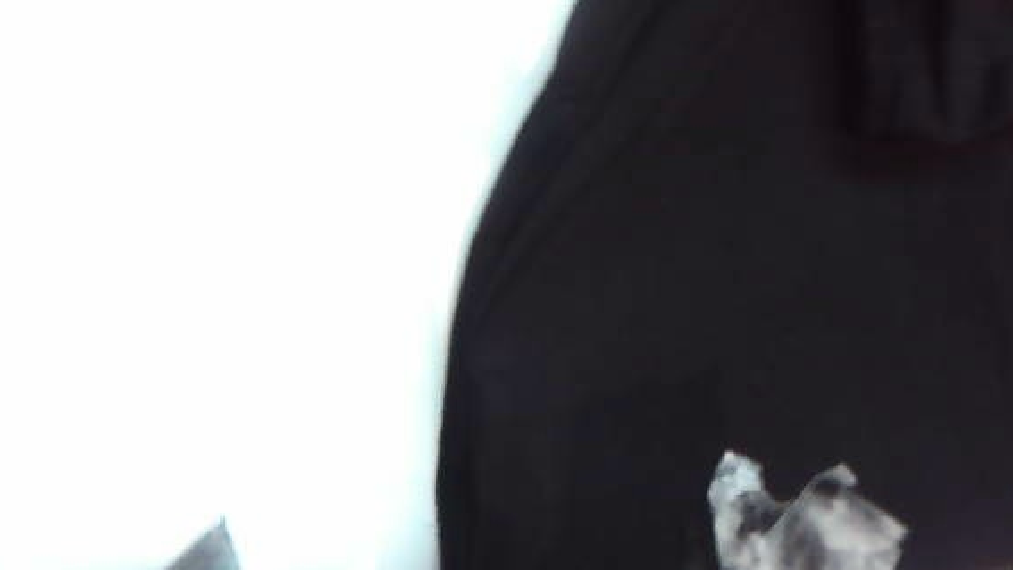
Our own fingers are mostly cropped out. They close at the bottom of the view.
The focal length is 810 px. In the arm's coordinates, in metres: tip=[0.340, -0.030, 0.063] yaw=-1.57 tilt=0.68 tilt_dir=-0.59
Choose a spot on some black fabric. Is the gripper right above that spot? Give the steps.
Black fabric: pixel (781, 231)
Going straight down, the gripper lands at: (371, 471)
Error right in the picture ≈ 0.081 m
Error up in the picture ≈ 0.042 m
Picture right, in the arm's axes = (cos(yaw), sin(yaw)) = (cos(-1.57), sin(-1.57)) = (0.001, -1.000)
Picture up, in the arm's axes = (-sin(yaw), cos(yaw)) = (1.000, 0.001)
Move = error right × picture right + error up × picture up = 0.081 × (0.001, -1.000) + 0.042 × (1.000, 0.001) = (0.042, -0.081) m
Goal = tip + move = (0.340, -0.030) + (0.042, -0.081) = (0.382, -0.111) m
Distance to move = √(0.042² + (-0.081)²) = 0.091 m
Lined up (within 0.02 m)? 0.091 ≥ 0.02, so no
